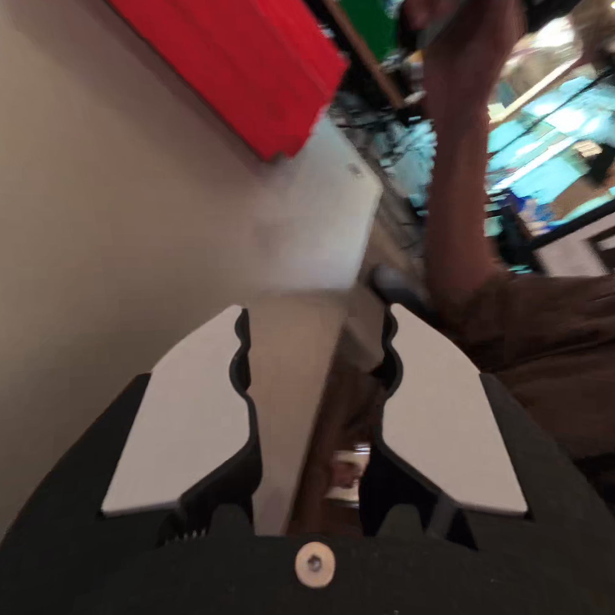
- For the log: distance between the spot at pixel column 345, row 127 and the red bin at column 214, row 33? Report lengths in feet.
- 9.7ft
- For the log: distance between the spot at pixel column 362, row 285 and the spot at pixel column 560, row 79? Report lengths in feet.
- 18.0ft
- For the log: distance between the spot at pixel column 58, row 198 and the spot at pixel column 462, row 167? Report lengths in feet.
- 1.2ft
- For the log: distance between the spot at pixel column 520, row 224 and the spot at pixel column 433, row 299? Report lengths in feet.
- 8.1ft
- Relative to the camera, is the spot at pixel column 362, row 285 farther off than the red bin at column 214, row 33? (yes/no)
- yes
- Please tell me the depth of the spot at pixel column 520, row 224 as seen from the camera. Report lengths in feet.
- 7.9ft
- how much further back is the spot at pixel column 462, row 167 compared to the spot at pixel column 58, row 198
Report lengths in feet.
- 0.5ft
- What is the distance between the camera and the spot at pixel column 560, row 79? Report lengths in feet.
- 16.3ft
